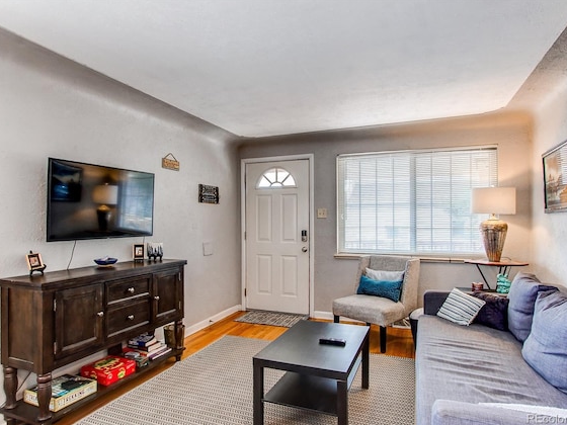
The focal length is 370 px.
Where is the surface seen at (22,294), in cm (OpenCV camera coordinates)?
(-157, 49, 216)

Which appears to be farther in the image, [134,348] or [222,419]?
[134,348]

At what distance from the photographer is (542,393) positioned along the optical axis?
1.78 meters

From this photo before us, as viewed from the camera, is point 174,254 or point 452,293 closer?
point 452,293

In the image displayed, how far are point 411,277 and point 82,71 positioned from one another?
11.4 feet

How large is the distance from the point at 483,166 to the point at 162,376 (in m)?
3.83

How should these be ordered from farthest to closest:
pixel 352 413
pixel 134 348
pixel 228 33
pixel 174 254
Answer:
pixel 174 254 → pixel 134 348 → pixel 352 413 → pixel 228 33

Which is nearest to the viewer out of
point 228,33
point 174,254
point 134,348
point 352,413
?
point 228,33

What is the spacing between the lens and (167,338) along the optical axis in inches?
131

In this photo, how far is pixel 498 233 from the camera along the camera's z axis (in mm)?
3635

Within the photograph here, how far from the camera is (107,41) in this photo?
2062 millimetres

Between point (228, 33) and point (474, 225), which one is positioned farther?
point (474, 225)

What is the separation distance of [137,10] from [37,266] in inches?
66.7

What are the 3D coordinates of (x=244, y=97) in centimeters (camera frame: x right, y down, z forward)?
(-33, -96, 307)

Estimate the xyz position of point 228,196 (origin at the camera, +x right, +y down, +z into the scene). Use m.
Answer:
(-0.74, -0.21, 4.91)

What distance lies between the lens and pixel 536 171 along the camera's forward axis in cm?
374

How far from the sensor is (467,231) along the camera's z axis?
165 inches

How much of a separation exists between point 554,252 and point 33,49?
13.5 feet

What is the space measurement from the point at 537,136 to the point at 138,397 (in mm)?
4202

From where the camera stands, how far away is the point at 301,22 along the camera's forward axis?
74.5 inches

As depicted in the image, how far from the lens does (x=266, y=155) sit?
4.98m

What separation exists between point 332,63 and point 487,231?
2.38 m

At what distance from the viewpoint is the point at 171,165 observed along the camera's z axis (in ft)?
12.5
